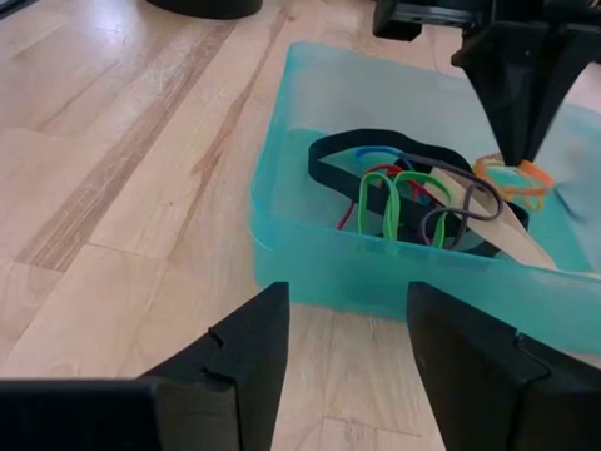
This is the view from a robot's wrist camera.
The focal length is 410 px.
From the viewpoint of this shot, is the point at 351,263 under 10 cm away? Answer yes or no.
no
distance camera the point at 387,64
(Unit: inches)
11.8 in
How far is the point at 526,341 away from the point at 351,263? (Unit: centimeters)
12.2 cm
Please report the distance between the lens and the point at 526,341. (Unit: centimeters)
7.0 cm
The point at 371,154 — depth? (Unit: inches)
12.5 in
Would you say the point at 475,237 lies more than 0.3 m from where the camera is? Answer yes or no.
no
